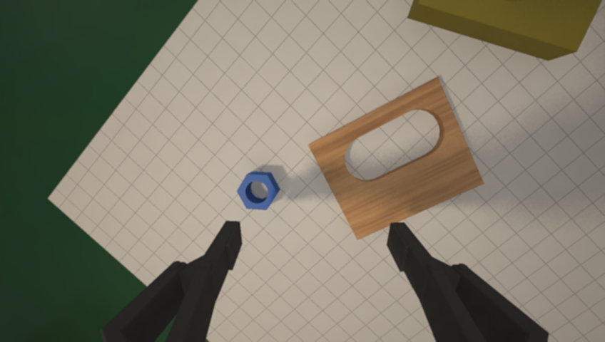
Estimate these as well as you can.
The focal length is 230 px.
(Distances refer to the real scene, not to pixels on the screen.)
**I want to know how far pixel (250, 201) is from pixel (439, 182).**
0.167 metres

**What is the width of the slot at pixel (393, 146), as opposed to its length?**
0.041 metres

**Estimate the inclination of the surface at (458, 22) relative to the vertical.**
0 deg

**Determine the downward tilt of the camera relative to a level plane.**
80 deg

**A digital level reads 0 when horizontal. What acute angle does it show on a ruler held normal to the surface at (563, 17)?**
90 deg

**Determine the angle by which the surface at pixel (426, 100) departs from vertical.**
90 deg

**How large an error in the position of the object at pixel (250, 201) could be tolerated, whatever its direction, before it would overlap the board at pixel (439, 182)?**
0.043 metres

